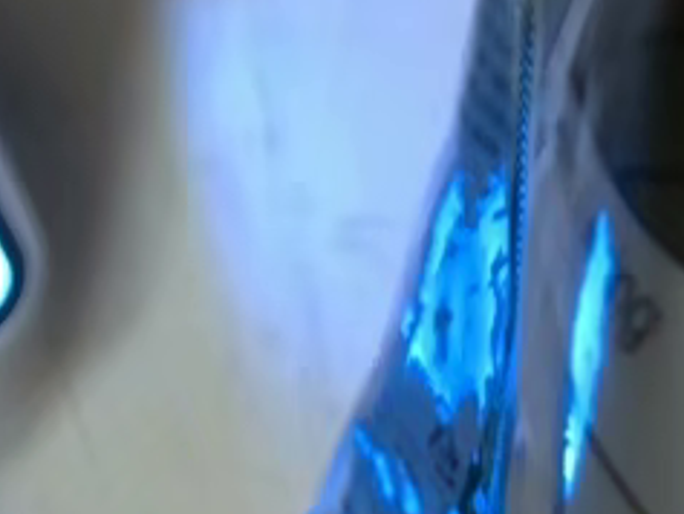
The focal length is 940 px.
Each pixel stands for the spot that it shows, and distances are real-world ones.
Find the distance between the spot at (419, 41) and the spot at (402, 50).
0.5cm
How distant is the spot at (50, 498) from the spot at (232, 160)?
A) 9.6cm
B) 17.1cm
B
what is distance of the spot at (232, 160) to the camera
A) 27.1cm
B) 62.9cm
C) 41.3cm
A
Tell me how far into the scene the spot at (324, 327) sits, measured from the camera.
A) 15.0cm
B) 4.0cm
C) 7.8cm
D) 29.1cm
D
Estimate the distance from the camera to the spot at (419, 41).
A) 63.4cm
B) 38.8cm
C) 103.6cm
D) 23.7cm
D
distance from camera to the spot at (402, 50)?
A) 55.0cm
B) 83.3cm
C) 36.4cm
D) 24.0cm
D
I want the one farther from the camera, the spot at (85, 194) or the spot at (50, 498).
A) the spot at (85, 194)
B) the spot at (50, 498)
B
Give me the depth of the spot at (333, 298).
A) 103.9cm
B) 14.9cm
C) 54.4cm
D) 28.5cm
D
